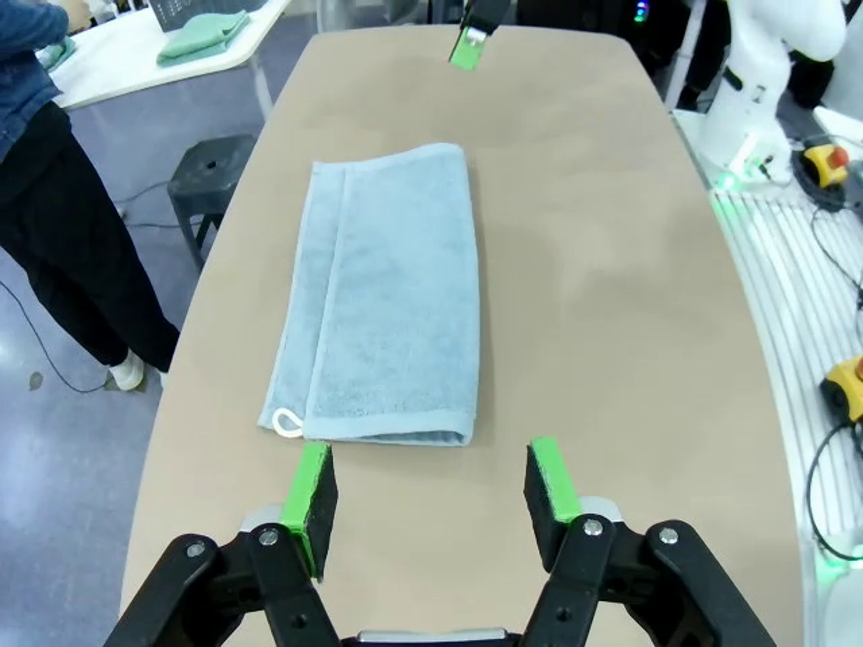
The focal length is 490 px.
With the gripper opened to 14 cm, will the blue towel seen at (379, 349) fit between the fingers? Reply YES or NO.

NO

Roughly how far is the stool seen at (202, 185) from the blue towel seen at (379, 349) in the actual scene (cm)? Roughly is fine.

113

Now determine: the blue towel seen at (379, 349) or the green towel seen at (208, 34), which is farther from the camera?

green towel

